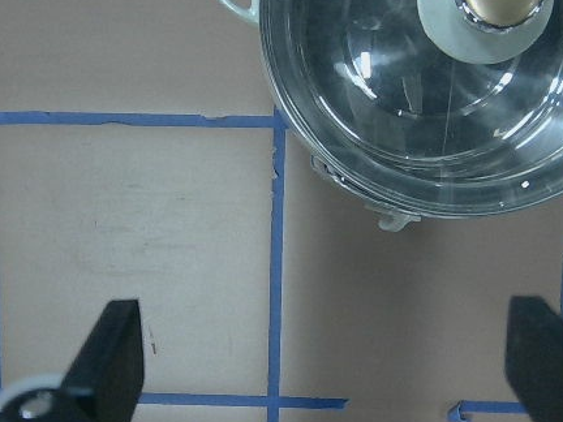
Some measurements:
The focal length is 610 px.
Along the tool axis, the lid sits beyond the tool tip by 0.149 metres.
With respect to the gripper tips, the lateral displacement of the lid is 0.076 metres right.
